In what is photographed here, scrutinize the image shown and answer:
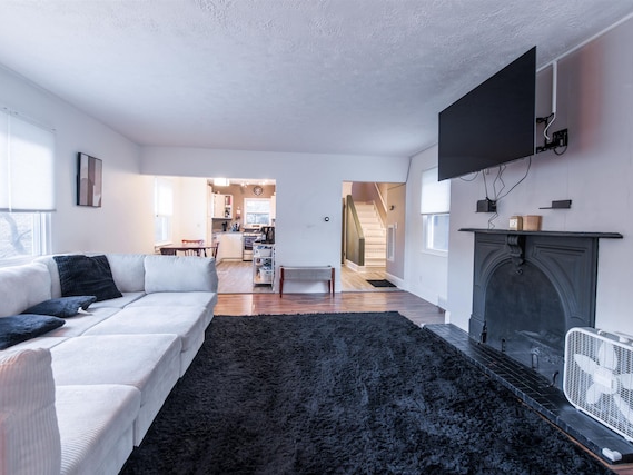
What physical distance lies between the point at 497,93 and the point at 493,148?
1.28 feet

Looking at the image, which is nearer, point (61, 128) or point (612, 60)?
point (612, 60)

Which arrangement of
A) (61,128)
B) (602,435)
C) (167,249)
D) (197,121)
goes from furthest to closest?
(167,249), (197,121), (61,128), (602,435)

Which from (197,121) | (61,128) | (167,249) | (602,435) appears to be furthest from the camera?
(167,249)

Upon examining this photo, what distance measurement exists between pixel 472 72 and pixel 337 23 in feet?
4.27

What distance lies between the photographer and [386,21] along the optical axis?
6.29ft

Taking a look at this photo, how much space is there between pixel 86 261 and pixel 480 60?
12.6 feet

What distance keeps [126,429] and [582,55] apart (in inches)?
136

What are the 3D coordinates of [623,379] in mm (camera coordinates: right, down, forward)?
(1651, 766, 1662)

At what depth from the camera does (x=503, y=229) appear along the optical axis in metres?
2.71

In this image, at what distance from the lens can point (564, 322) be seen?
2.20 meters

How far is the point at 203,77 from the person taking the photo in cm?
269

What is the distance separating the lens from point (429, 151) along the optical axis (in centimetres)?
494

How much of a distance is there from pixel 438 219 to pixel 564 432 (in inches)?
133

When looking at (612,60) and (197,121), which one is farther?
(197,121)

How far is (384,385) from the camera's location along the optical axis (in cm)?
235

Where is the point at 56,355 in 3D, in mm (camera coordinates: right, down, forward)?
(-1435, 650, 1720)

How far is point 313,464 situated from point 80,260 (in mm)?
2738

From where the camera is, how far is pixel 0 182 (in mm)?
2515

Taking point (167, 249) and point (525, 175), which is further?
point (167, 249)

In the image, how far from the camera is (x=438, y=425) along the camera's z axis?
189cm

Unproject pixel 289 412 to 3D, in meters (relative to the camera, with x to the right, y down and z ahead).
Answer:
(-0.17, 1.13, 2.00)

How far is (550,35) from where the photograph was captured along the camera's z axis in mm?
2043
